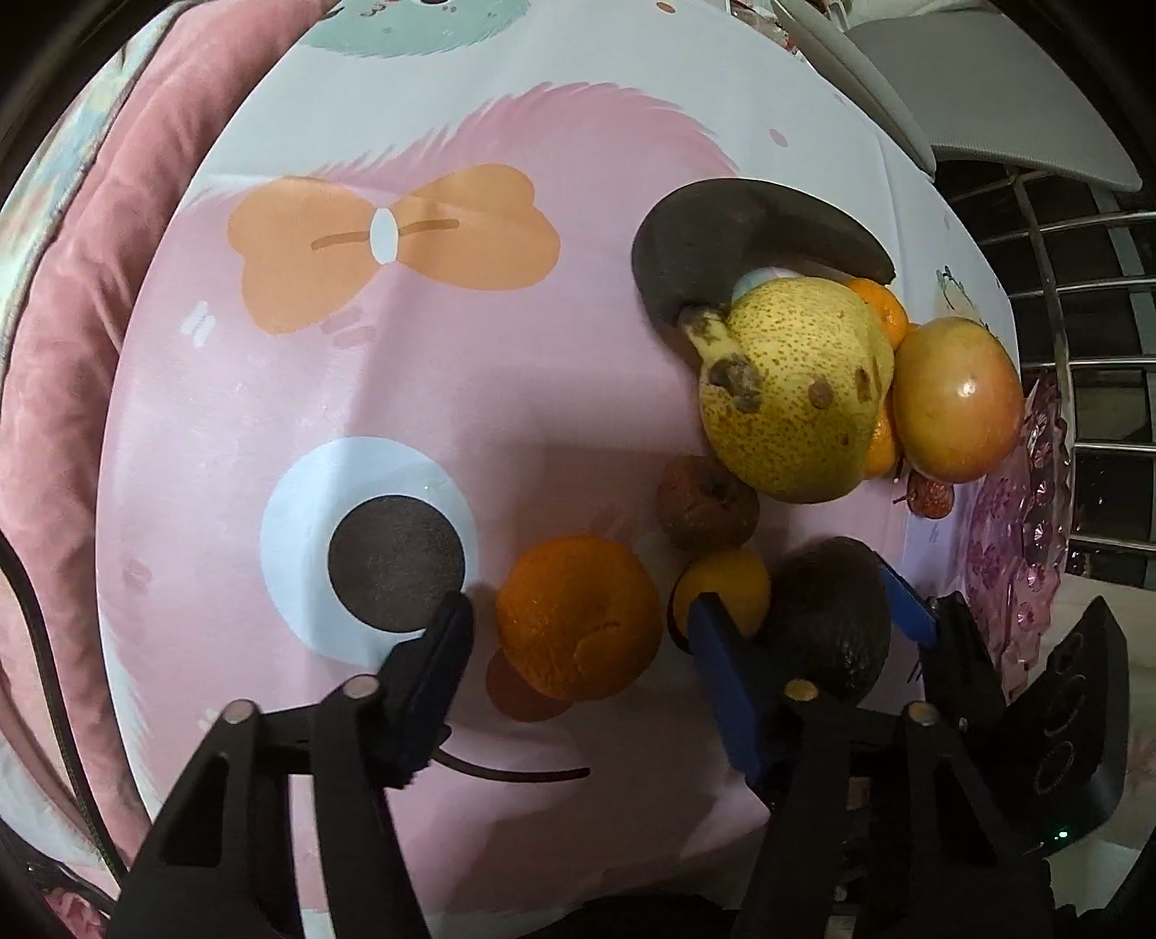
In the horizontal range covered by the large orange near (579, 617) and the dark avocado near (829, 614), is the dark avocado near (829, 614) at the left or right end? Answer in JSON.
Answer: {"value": "right"}
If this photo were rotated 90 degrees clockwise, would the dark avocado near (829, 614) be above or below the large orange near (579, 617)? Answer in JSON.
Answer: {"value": "below"}
